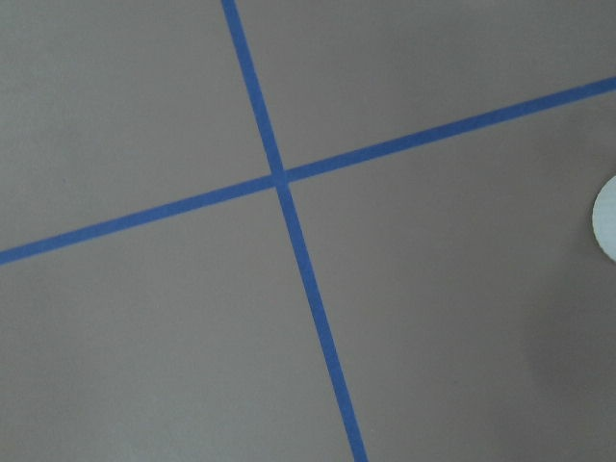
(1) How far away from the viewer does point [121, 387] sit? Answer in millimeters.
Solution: 341 mm
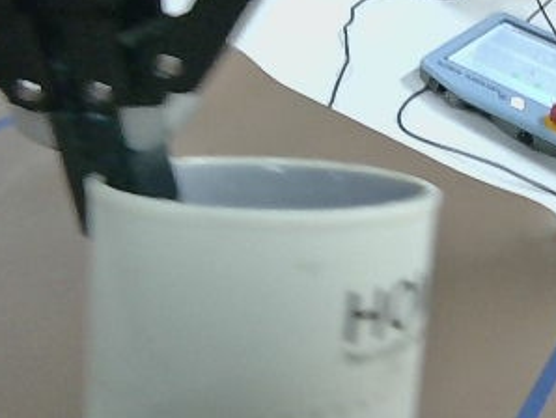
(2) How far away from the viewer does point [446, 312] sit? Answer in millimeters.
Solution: 531 mm
